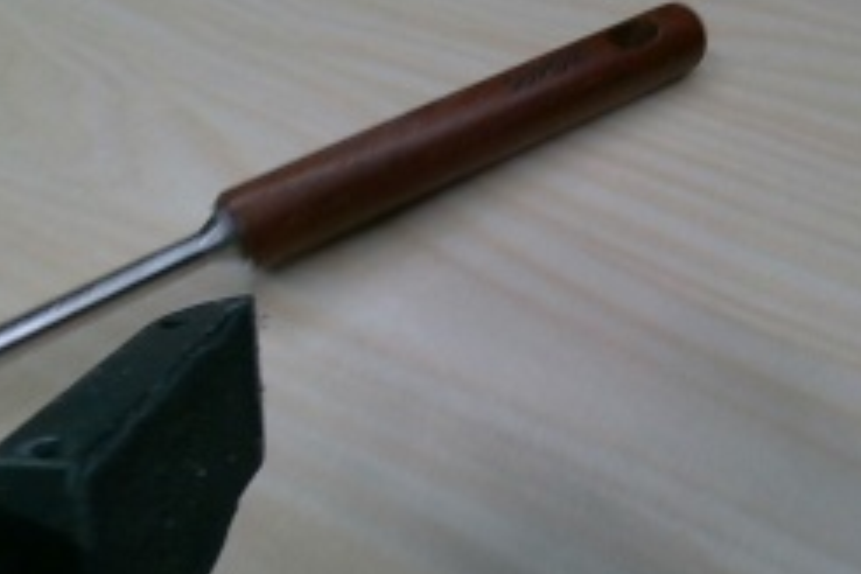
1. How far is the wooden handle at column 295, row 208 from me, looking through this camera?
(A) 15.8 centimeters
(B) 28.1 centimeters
A
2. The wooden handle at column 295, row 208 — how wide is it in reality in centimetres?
1.7 centimeters
